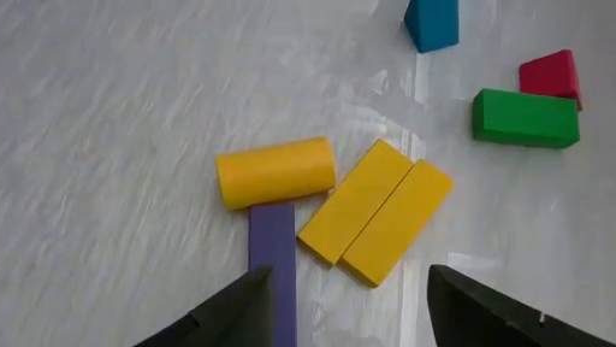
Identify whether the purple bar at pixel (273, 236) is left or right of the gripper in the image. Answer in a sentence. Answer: To grasp the purple bar at pixel (273, 236), the jaws have to slide left.
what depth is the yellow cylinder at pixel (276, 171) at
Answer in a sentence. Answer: The camera sees the yellow cylinder at pixel (276, 171) at a depth of 19.9 centimetres.
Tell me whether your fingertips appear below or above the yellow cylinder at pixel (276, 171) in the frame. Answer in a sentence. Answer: The fingertips appear below the yellow cylinder at pixel (276, 171) in the frame.
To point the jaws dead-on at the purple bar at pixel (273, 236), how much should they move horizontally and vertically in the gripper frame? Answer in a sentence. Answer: The alignment correction needed for the purple bar at pixel (273, 236) in the gripper frame is 2.8 centimetres to the left and 2.5 centimetres down.
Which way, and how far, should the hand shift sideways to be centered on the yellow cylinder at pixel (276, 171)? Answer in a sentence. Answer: The left/right gap between the gripper fingers and the yellow cylinder at pixel (276, 171) measures 2.7 centimetres to the left.
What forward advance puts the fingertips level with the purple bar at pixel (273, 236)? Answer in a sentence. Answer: The approach depth from the fingertips to the purple bar at pixel (273, 236) is about 9.0 centimetres.
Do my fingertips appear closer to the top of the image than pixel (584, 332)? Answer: Yes.
